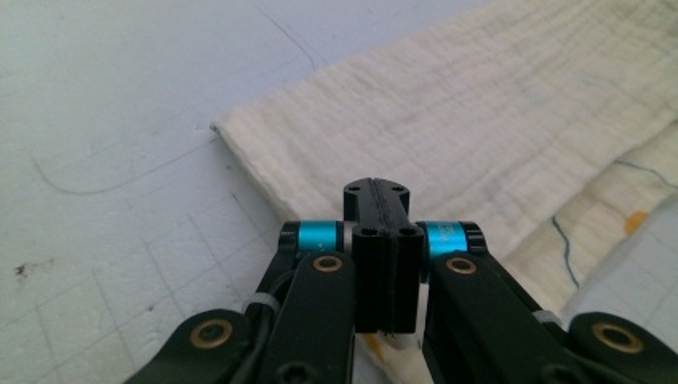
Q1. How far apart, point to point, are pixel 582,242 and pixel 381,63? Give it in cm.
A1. 13.8

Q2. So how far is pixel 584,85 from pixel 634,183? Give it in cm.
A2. 7.1

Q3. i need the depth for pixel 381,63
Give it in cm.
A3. 20.4

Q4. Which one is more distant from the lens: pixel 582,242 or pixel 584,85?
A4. pixel 584,85

